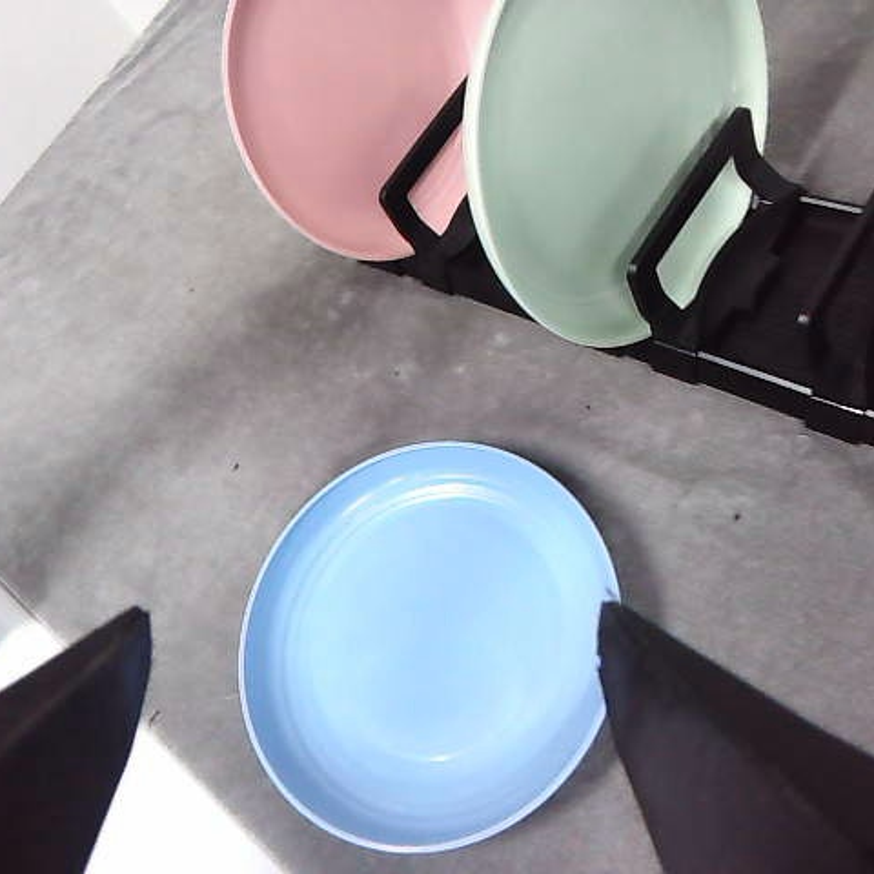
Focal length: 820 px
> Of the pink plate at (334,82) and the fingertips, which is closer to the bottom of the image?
The fingertips are closer to the bottom edge than the pink plate at (334,82).
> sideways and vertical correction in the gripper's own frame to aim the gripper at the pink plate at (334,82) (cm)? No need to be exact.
It's 2 cm left and 9 cm up in the gripper's frame.
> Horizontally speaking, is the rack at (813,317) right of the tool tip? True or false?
true
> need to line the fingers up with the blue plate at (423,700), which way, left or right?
From what I can see, right.
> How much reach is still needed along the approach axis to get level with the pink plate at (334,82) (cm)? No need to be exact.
44 cm forward.
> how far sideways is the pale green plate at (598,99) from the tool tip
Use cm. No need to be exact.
Should be 11 cm right.
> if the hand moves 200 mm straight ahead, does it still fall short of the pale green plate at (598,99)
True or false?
true
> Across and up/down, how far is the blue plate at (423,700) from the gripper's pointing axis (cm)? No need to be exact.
Move 2 cm right and 19 cm down.
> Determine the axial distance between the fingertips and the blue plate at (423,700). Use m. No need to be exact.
The blue plate at (423,700): 0.22 m.
